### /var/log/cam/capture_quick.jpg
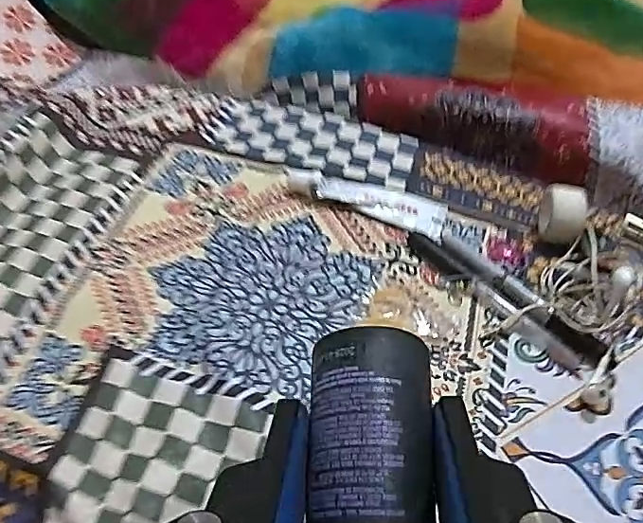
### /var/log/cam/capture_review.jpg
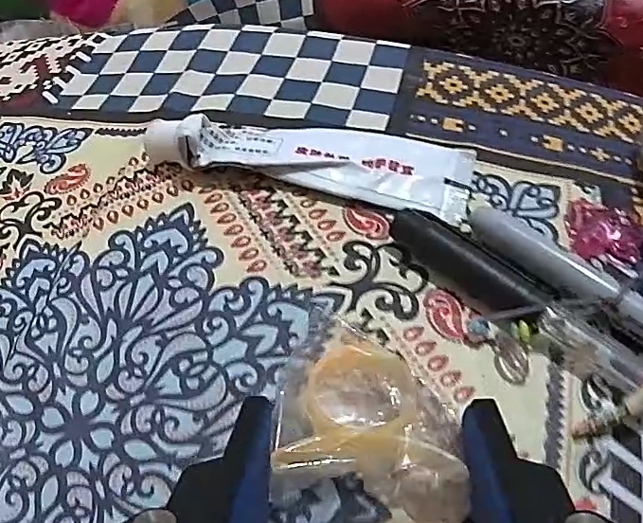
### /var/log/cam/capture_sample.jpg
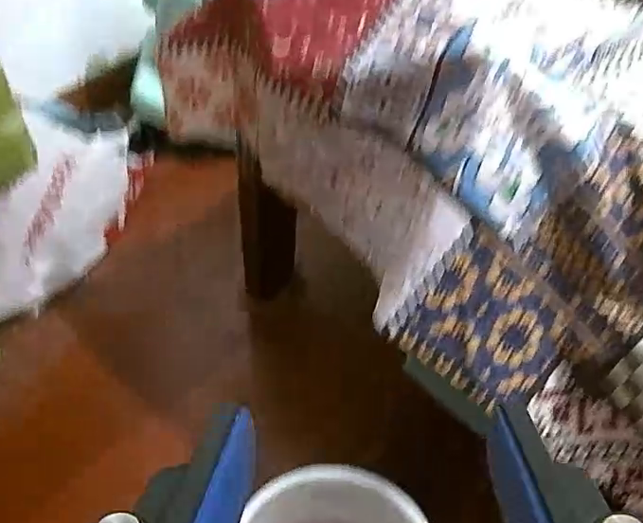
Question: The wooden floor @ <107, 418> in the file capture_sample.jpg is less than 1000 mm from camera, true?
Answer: yes

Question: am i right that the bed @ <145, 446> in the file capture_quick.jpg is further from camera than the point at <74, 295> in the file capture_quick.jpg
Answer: no

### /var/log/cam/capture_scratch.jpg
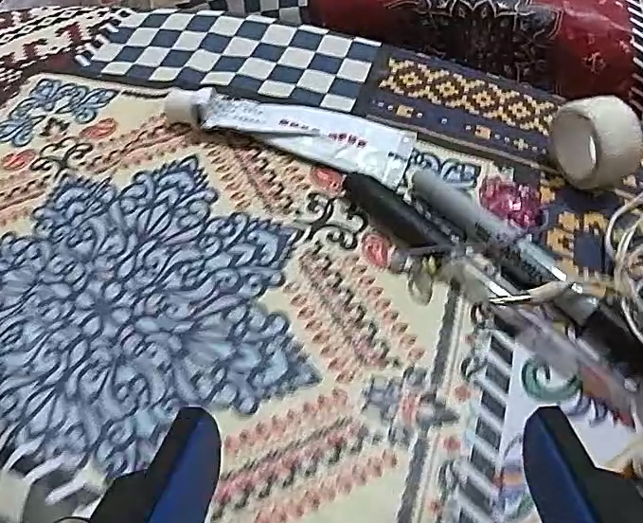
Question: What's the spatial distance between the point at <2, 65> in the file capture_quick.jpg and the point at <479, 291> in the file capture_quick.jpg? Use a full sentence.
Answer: distance from the point at <2, 65> in the file capture_quick.jpg to the point at <479, 291> in the file capture_quick.jpg is roughly 561 mm

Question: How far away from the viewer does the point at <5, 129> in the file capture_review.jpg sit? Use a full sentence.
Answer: Looking through the camera, the point at <5, 129> in the file capture_review.jpg is about 215 mm away.

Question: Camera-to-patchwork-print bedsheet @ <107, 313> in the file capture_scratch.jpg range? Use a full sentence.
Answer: Looking through the camera, the patchwork-print bedsheet @ <107, 313> in the file capture_scratch.jpg is about 184 mm away.

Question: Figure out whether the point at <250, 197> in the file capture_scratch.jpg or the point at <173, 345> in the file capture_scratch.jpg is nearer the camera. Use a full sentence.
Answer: Between the point at <173, 345> in the file capture_scratch.jpg and the point at <250, 197> in the file capture_scratch.jpg, the lens is nearest to the point at <173, 345> in the file capture_scratch.jpg.

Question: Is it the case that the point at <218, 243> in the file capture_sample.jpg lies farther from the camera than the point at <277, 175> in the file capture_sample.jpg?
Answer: yes

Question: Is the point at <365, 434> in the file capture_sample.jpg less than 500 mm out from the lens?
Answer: no

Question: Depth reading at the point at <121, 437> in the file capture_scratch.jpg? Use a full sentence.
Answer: The point at <121, 437> in the file capture_scratch.jpg appears at a camera distance of 159 mm.

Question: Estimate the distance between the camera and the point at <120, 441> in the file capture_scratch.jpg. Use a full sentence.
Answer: In camera coordinates, the point at <120, 441> in the file capture_scratch.jpg has a depth of 158 mm.

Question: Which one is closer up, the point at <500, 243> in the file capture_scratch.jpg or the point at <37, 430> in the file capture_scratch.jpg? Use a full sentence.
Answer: Of the point at <500, 243> in the file capture_scratch.jpg and the point at <37, 430> in the file capture_scratch.jpg, the one in front from the camera's view is the point at <37, 430> in the file capture_scratch.jpg.

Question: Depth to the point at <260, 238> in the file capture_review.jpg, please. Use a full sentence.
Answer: The image puts the point at <260, 238> in the file capture_review.jpg at a depth of 165 mm.

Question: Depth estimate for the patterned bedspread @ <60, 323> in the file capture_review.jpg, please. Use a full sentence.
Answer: The patterned bedspread @ <60, 323> in the file capture_review.jpg is at a depth of 149 mm.

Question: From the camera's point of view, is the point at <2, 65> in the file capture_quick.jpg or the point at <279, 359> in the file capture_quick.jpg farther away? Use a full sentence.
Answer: Between the point at <279, 359> in the file capture_quick.jpg and the point at <2, 65> in the file capture_quick.jpg, the greater distance from the camera belongs to the point at <2, 65> in the file capture_quick.jpg.

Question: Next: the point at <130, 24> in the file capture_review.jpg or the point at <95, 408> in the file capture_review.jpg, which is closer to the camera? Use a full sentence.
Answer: When the point at <130, 24> in the file capture_review.jpg and the point at <95, 408> in the file capture_review.jpg are compared by distance to the camera, the closer is the point at <95, 408> in the file capture_review.jpg.

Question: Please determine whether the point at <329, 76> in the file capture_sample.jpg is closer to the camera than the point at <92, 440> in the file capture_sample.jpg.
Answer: yes

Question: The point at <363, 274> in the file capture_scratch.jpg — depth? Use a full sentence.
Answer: The camera is separated from the point at <363, 274> in the file capture_scratch.jpg by 198 mm.

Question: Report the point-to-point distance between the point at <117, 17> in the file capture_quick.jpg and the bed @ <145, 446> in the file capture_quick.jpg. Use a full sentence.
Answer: The actual distance between the point at <117, 17> in the file capture_quick.jpg and the bed @ <145, 446> in the file capture_quick.jpg is close to 512 mm.

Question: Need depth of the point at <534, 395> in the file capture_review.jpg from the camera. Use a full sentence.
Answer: By my estimate, the point at <534, 395> in the file capture_review.jpg is 130 mm from the camera.

